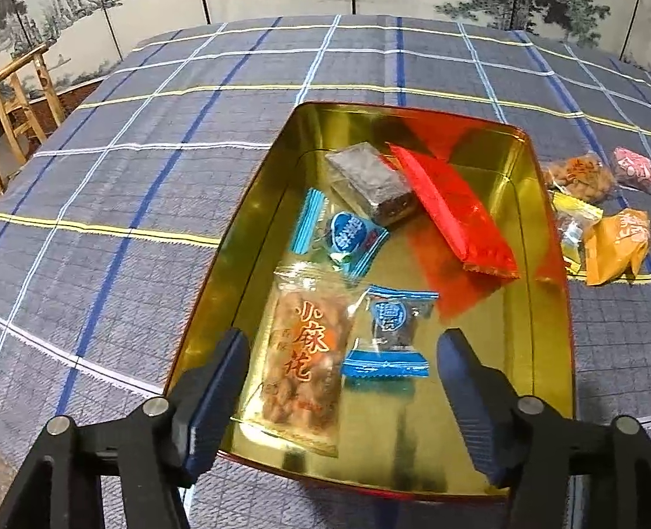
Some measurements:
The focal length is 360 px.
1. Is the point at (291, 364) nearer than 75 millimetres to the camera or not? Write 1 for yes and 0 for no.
0
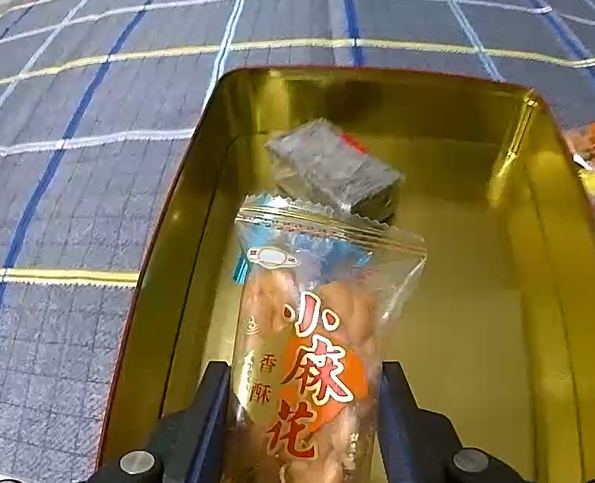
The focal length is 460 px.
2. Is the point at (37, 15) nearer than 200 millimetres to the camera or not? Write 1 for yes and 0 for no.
0
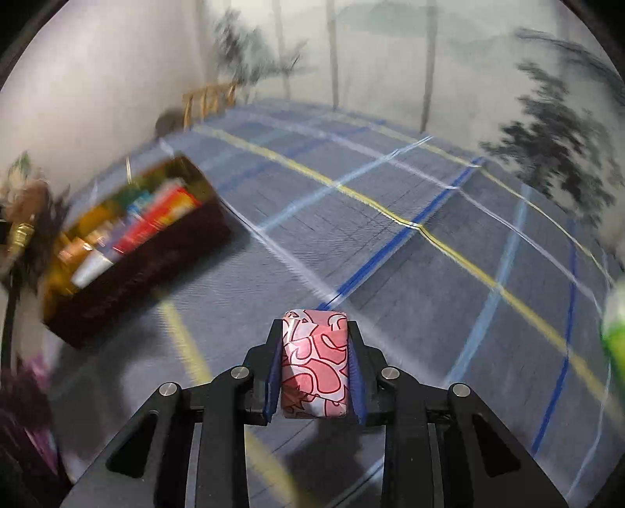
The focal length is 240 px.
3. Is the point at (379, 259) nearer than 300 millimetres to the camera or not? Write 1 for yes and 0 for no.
1
